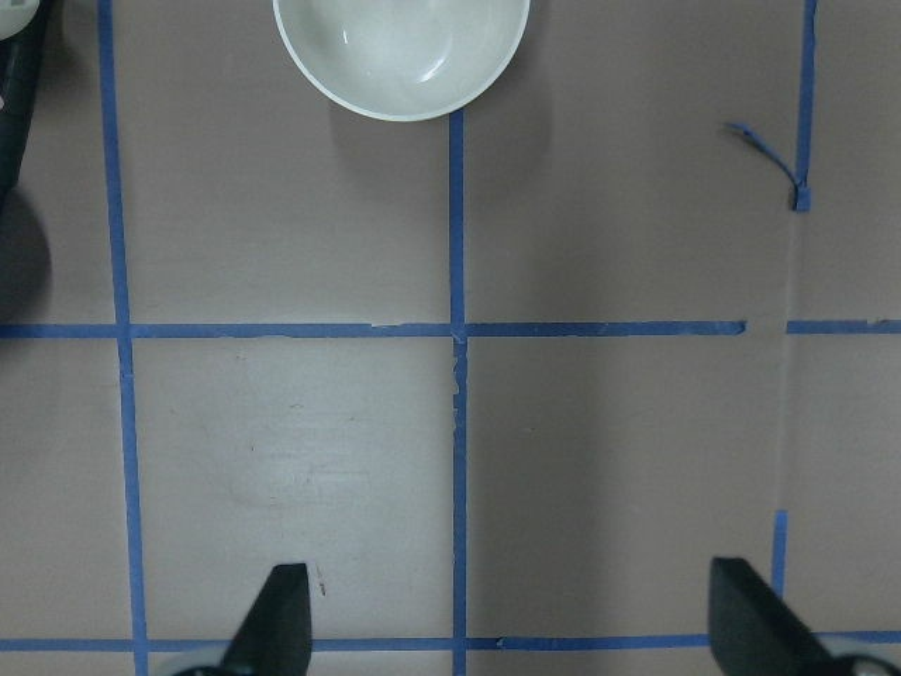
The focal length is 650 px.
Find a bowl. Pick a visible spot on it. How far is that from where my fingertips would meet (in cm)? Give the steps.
Where the fingertips would meet: at (504, 574), depth ~ 16.0 cm
Bowl: at (392, 59), depth ~ 43.4 cm
Forward = object depth - fingertip depth = 43.4 - 16.0 = 27.4 cm
Right of the fingertips ~ -5.4 cm
Down from the fingertips ~ -24.4 cm
Total distance = sqrt(forward**2 + right**2 + down**2) = sqrt(27.4**2 + (-5.4)**2 + (-24.4)**2) = 37.1 cm
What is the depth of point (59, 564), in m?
0.481
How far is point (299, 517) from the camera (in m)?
0.480
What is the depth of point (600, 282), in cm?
46.4
